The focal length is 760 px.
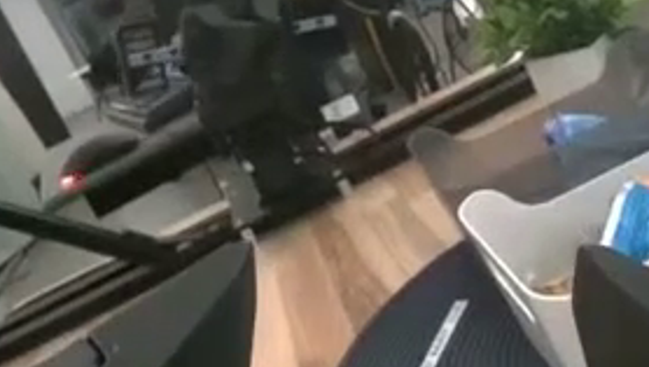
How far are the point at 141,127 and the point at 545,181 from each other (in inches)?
34.26

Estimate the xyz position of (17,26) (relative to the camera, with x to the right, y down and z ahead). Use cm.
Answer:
(-173.7, -89.0, 430.7)

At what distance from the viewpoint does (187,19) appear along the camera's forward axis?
22.54 inches

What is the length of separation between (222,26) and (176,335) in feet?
1.652

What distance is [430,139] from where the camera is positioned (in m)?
0.556

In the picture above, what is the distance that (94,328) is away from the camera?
0.744 metres

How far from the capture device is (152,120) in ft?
3.907

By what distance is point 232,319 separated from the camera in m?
0.090

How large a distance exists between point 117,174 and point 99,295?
1.196ft

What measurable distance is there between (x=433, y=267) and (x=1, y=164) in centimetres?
435.5

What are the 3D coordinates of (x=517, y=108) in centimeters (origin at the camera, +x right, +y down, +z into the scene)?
(19.8, -7.7, 77.1)

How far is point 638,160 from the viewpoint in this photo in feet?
1.388

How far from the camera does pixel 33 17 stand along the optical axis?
14.117 feet

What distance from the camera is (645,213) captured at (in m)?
0.370

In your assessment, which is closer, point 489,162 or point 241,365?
point 241,365

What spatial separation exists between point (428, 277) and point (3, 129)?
4.414 metres

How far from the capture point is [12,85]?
14.621 ft

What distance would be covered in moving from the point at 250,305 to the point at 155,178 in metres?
1.063

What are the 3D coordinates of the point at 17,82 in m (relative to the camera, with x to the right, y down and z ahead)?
(-1.785, -0.589, 4.445)
